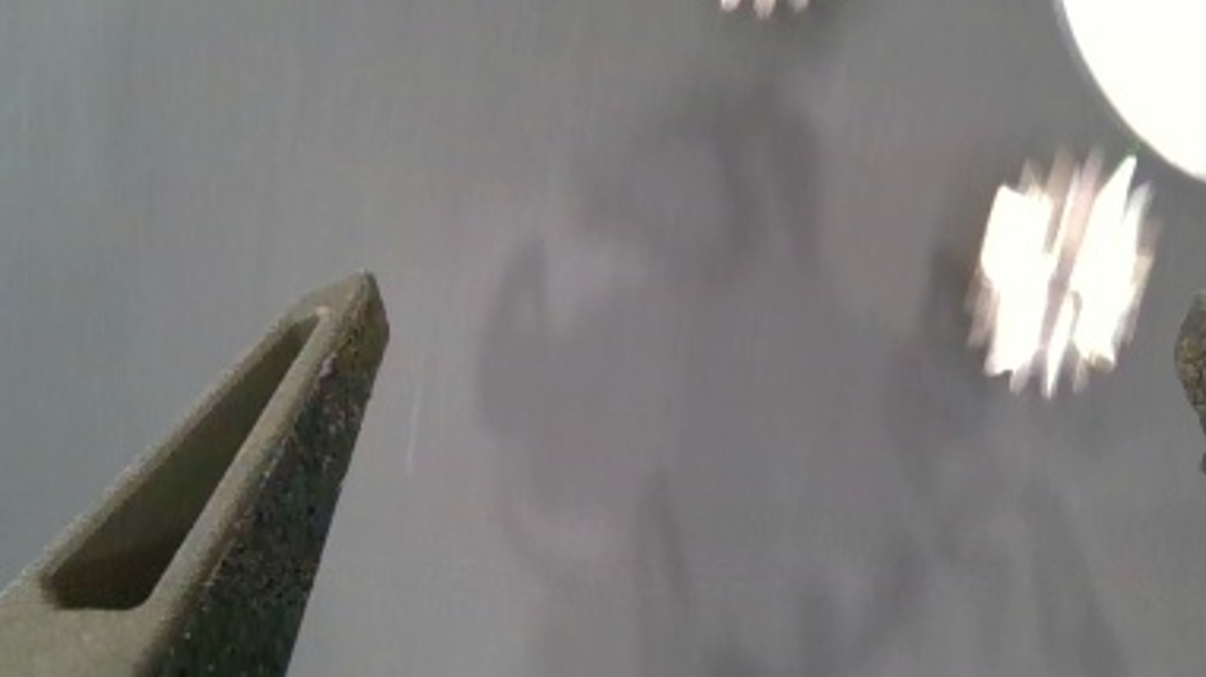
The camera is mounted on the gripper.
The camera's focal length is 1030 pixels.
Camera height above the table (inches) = 10.1
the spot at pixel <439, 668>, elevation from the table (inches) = 0.0
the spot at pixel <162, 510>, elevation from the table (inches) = 6.9
